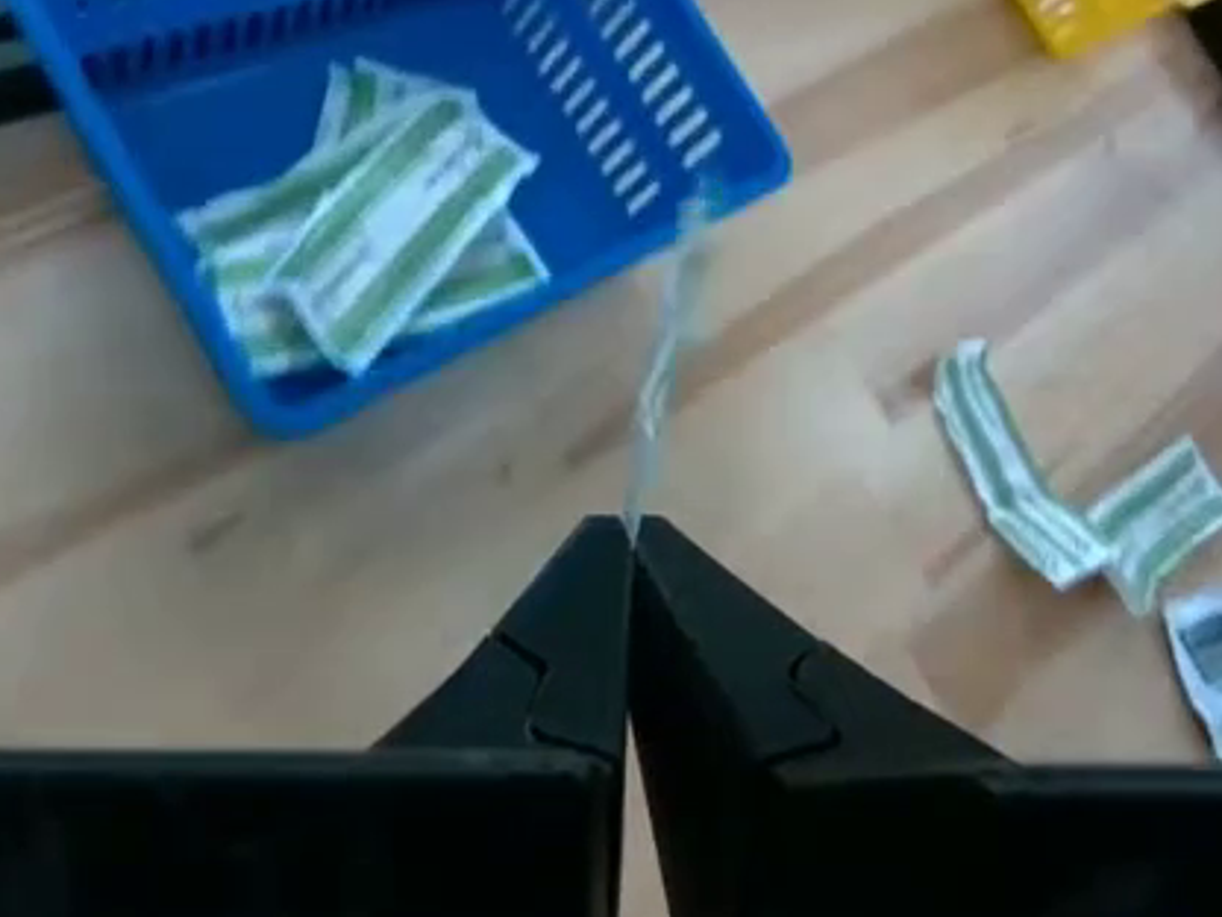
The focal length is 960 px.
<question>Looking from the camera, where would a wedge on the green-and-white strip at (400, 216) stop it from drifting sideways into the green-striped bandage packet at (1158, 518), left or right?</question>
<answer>Right.</answer>
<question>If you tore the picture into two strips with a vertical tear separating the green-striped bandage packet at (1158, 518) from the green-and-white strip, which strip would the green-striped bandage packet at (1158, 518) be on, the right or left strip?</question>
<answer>Right.</answer>
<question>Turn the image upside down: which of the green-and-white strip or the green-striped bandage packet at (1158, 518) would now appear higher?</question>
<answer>The green-striped bandage packet.</answer>
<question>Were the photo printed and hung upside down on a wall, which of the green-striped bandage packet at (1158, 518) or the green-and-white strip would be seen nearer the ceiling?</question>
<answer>The green-striped bandage packet.</answer>
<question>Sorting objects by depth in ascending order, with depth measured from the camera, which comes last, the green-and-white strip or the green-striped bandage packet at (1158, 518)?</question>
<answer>The green-striped bandage packet.</answer>
